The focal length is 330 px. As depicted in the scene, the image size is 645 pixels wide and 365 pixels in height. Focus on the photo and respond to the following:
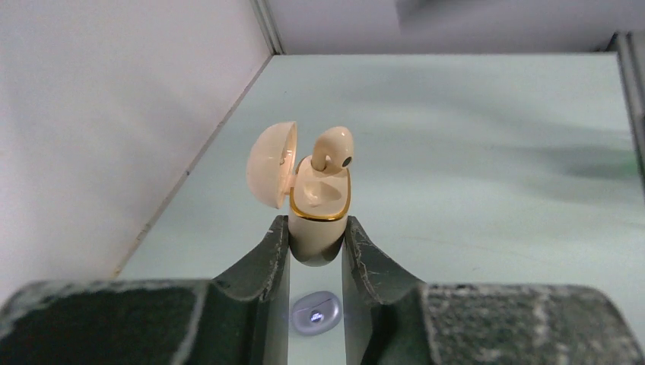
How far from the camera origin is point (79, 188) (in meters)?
0.483

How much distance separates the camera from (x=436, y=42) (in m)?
0.720

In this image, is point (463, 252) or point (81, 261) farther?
point (81, 261)

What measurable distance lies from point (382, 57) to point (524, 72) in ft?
0.921

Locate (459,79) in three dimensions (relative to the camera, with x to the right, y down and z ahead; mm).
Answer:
(257, -197, 621)

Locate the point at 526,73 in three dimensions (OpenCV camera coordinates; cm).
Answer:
(36.7, -19.9, 59.0)

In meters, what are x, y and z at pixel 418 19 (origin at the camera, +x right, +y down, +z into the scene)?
(0.199, -0.348, 0.692)

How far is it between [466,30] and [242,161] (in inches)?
20.99

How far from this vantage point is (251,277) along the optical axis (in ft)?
0.260

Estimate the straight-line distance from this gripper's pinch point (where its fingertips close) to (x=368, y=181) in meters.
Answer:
0.385

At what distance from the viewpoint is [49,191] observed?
45.0 centimetres

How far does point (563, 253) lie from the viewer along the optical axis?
1.288 feet

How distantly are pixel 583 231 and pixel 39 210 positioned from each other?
0.711m

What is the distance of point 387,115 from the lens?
1.992ft

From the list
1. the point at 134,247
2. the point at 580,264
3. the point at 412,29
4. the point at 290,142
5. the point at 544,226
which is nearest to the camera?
the point at 290,142

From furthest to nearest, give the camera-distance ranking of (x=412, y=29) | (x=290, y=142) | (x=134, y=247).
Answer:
(x=412, y=29)
(x=134, y=247)
(x=290, y=142)

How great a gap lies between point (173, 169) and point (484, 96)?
0.594m

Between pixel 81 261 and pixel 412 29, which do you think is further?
pixel 412 29

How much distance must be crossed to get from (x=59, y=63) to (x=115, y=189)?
0.198 metres

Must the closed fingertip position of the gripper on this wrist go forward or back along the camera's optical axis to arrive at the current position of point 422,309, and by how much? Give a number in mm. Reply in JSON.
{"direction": "back", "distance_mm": 117}

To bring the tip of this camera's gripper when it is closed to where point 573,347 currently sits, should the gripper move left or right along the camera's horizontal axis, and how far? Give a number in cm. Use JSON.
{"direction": "right", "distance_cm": 2.5}

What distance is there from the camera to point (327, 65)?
2.464ft

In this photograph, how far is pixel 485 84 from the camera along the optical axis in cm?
59.7

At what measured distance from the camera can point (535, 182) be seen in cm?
45.8

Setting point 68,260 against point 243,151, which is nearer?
point 68,260

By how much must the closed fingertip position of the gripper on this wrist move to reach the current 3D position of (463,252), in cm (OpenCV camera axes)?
(18.1, 7.1, 27.2)

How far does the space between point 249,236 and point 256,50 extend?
1.673 feet
